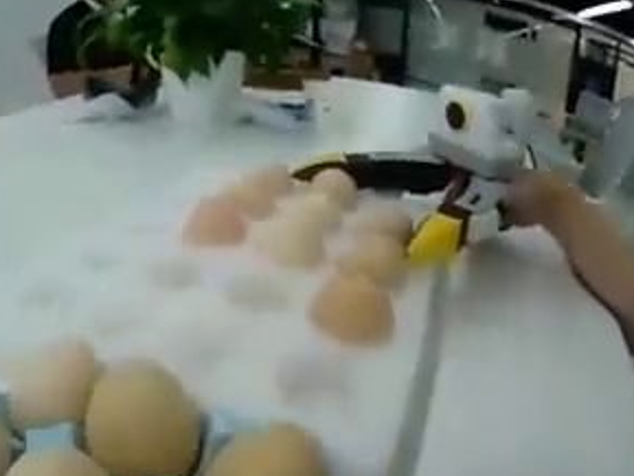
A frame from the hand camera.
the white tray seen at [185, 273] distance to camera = 25.0 cm
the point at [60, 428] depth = 13.4 cm
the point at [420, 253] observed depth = 29.8 cm
